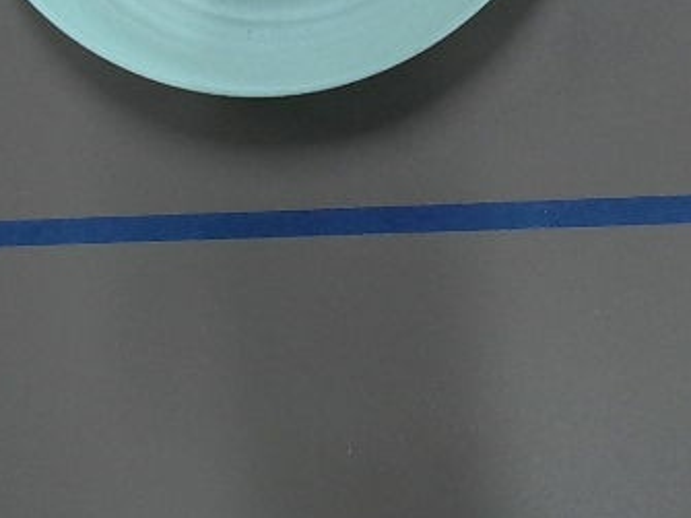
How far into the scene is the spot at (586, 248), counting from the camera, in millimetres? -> About 345 millimetres.
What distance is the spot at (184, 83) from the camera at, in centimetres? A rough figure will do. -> About 33 centimetres.
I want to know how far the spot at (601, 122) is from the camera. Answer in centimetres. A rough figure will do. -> About 34 centimetres.
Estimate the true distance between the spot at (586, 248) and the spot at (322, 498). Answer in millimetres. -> About 136 millimetres.
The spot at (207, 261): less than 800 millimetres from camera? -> Yes.
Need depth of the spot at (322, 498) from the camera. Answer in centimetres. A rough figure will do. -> About 37 centimetres.
